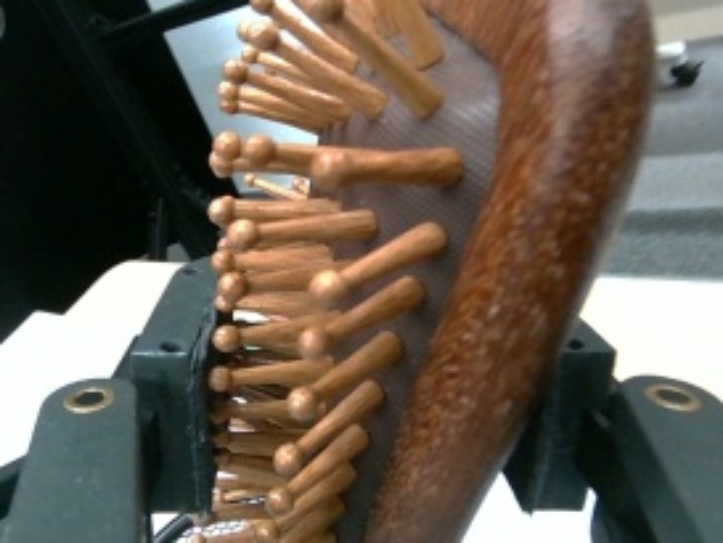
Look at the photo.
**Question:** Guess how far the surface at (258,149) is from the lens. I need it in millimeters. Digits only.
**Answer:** 68

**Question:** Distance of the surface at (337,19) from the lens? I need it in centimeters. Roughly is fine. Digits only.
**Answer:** 7

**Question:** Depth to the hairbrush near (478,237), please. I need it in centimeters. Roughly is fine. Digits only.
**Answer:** 6

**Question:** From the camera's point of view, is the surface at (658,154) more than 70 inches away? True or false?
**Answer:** false

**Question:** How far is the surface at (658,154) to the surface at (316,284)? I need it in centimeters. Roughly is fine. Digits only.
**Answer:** 153

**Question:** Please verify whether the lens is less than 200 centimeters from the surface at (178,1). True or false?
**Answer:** true

